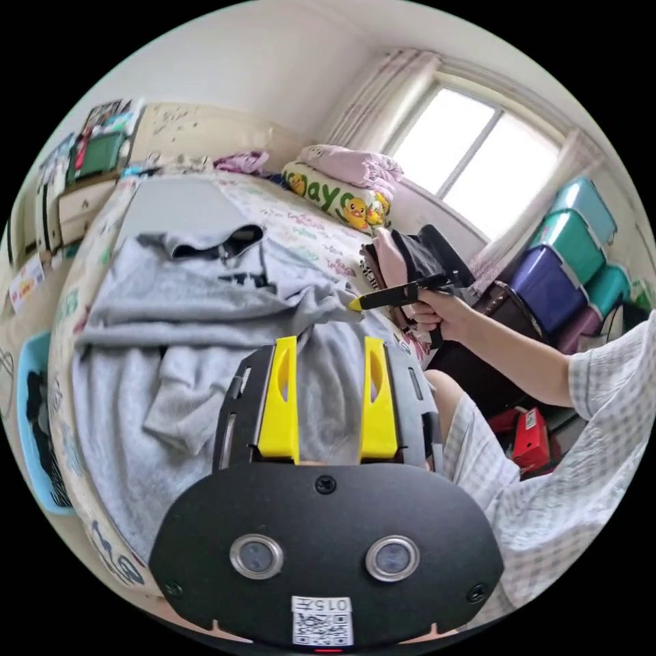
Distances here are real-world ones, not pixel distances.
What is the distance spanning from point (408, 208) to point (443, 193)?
0.449 meters

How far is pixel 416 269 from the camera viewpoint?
2.238 feet

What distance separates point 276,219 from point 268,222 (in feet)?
0.266

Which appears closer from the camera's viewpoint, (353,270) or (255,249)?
(255,249)

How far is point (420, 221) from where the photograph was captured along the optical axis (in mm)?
1522

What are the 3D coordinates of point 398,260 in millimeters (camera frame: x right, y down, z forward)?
(273, -299, 705)

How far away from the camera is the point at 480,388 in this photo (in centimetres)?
105.6

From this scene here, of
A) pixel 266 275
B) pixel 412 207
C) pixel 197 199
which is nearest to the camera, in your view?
pixel 266 275

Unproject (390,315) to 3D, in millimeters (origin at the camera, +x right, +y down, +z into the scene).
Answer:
(207, -68, 638)

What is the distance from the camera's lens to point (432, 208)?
56.02 inches

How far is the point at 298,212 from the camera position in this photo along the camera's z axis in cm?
104.6

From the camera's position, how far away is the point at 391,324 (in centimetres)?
59.6

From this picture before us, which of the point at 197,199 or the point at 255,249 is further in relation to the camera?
the point at 197,199

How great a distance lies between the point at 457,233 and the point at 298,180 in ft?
4.889

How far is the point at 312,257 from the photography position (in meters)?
0.689

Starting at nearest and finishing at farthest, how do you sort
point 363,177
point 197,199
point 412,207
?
point 197,199, point 363,177, point 412,207

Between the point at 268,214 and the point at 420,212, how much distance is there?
146.6 cm

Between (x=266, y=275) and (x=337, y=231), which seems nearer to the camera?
(x=266, y=275)

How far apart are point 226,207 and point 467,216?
6.695ft

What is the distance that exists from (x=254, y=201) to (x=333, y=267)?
72.6 centimetres

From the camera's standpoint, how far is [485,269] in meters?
1.178

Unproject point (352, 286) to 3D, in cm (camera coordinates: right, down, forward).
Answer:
(8.0, -17.1, 66.4)

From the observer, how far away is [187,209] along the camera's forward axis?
0.586m
